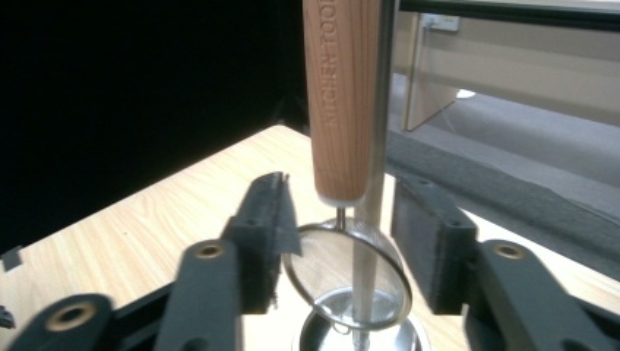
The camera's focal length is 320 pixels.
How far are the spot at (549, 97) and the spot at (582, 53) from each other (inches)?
About 7.5 inches.
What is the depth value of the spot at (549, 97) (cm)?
About 133.7 centimetres.
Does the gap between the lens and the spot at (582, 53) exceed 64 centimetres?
Yes
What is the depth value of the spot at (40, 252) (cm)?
Maybe 49.2 centimetres.
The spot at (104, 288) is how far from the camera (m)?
About 0.428 metres from the camera.
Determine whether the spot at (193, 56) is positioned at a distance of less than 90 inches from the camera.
Yes
